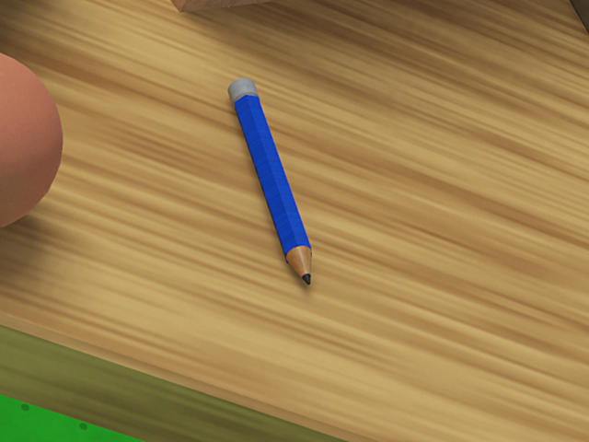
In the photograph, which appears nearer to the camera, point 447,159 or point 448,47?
point 447,159

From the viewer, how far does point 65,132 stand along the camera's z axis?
1.736 ft

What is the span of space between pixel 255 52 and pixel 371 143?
2.02 inches

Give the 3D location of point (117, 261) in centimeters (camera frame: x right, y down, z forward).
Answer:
(-5.0, 1.1, 49.9)

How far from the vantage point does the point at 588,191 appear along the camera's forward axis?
0.629m

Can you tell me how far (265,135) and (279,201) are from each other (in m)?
0.028

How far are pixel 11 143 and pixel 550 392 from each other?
191mm

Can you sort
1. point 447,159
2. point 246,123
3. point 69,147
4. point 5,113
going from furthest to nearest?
1. point 447,159
2. point 246,123
3. point 69,147
4. point 5,113

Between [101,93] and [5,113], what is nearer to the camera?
[5,113]

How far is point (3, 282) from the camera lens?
1.557ft

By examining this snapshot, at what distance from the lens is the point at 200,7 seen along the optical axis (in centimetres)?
60.3

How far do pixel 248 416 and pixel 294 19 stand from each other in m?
0.188

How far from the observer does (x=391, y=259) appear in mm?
553

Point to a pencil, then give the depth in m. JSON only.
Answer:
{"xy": [271, 177], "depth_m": 0.543}

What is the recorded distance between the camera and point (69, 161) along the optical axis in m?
0.520

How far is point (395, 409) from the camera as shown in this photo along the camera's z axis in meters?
0.505

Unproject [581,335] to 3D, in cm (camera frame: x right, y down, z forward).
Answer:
(9.3, 3.7, 56.7)

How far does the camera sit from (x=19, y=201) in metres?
0.459
